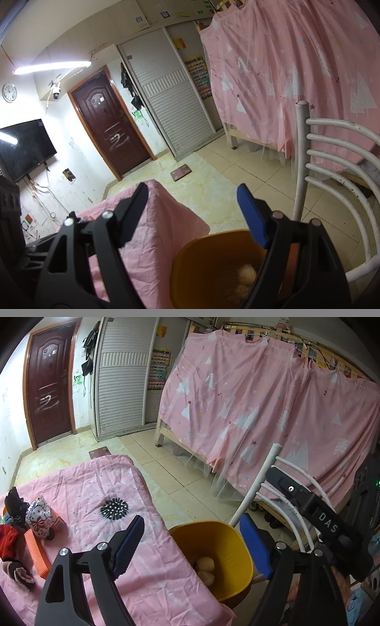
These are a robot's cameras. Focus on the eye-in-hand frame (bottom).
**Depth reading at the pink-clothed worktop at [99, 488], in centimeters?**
roughly 24.6cm

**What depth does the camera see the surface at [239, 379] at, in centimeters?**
roughly 92.3cm

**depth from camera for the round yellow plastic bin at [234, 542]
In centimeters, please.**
roughly 37.2cm

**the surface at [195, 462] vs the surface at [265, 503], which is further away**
the surface at [195, 462]

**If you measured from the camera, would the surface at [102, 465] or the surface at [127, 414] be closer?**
the surface at [102, 465]

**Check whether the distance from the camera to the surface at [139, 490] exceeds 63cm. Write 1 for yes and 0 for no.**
0

